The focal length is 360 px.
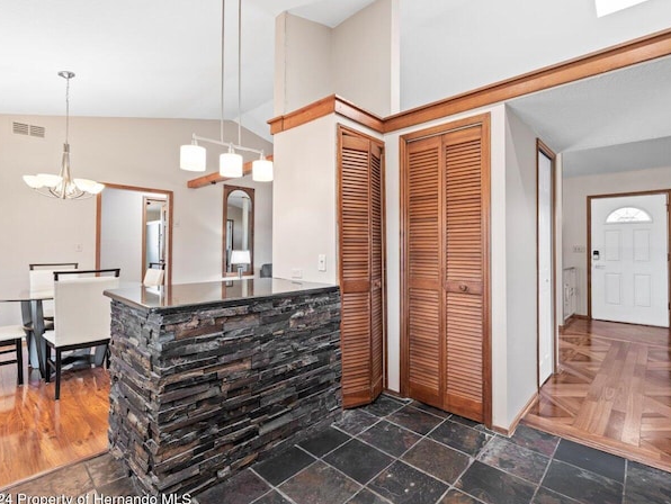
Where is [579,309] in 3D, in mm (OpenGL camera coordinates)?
(4068, -970, -6121)

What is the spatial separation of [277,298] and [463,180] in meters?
1.50

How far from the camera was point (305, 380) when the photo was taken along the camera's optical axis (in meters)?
2.24

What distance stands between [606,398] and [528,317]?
37.8 inches

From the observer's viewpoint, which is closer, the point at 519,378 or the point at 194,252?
the point at 519,378

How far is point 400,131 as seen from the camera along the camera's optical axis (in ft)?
9.25

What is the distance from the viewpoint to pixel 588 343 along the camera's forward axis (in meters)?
4.49

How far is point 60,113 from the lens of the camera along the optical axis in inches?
183

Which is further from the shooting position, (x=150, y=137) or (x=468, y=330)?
(x=150, y=137)

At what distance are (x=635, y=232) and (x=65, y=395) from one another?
24.3ft

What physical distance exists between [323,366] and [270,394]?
17.5 inches

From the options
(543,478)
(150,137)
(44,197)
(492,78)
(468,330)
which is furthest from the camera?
(150,137)

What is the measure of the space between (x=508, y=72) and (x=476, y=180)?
2.18 metres

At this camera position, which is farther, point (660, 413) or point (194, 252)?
point (194, 252)

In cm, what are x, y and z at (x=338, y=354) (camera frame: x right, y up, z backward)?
(2, -71, -246)

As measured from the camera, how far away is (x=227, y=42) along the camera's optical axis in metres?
3.54

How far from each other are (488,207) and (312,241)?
122 cm

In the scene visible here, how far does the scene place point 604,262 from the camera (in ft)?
19.3

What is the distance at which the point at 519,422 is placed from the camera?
2.46 m

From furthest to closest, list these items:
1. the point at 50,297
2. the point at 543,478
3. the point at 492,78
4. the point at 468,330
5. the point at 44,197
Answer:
the point at 44,197 > the point at 492,78 > the point at 50,297 > the point at 468,330 > the point at 543,478

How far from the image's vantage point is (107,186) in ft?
17.1

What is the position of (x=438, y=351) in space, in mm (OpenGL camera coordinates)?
(748, -727, -2642)

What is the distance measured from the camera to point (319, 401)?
2.33 metres
